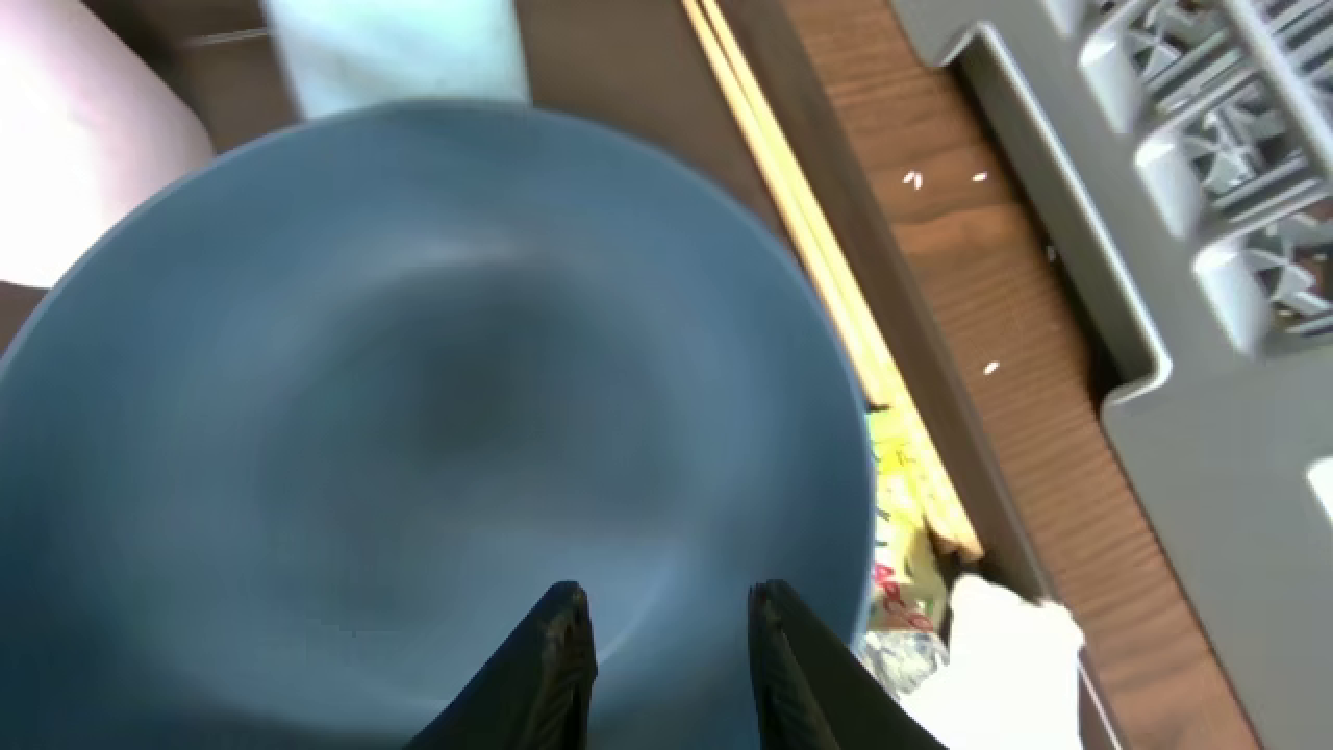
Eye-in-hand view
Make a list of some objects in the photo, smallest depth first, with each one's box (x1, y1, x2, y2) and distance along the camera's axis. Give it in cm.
1. crumpled white tissue: [900, 575, 1083, 750]; 18.4 cm
2. dark blue plate: [0, 102, 873, 750]; 19.2 cm
3. gray plastic dish rack: [889, 0, 1333, 748]; 21.2 cm
4. wooden chopsticks: [683, 0, 983, 558]; 24.8 cm
5. brown tray: [0, 0, 1118, 750]; 25.4 cm

